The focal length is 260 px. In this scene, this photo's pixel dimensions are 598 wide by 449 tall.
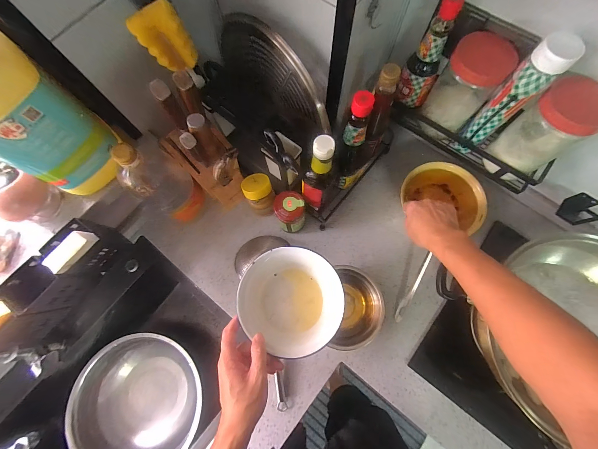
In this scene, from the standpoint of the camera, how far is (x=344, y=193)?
618 mm

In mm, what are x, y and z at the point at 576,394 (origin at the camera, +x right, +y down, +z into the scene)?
(250, 153, 234)

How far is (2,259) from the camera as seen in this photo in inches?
17.65

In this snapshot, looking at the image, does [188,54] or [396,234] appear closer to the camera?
[188,54]

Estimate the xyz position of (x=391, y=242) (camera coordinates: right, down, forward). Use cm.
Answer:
(22.8, 4.3, 63.8)

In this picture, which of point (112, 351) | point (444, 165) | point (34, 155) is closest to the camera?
point (34, 155)

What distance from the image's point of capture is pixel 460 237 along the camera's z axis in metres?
0.40

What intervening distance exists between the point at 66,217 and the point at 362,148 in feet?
1.87

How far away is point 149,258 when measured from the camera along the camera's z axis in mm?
669

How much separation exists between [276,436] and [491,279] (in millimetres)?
512

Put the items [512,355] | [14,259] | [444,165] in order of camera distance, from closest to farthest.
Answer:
[512,355], [14,259], [444,165]

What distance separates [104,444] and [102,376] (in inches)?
6.22

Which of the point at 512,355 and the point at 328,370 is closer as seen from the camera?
the point at 512,355

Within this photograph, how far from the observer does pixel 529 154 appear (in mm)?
460

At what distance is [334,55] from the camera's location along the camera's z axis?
0.41 metres

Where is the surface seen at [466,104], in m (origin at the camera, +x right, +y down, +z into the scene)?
(0.317, -0.228, 0.492)

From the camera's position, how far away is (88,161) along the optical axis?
0.43 meters

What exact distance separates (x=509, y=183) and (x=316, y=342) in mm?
502

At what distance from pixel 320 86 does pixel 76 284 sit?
0.59 metres

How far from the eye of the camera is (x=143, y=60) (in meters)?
0.45

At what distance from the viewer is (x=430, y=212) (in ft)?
1.49

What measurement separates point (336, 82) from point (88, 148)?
430 mm

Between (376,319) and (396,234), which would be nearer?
(376,319)
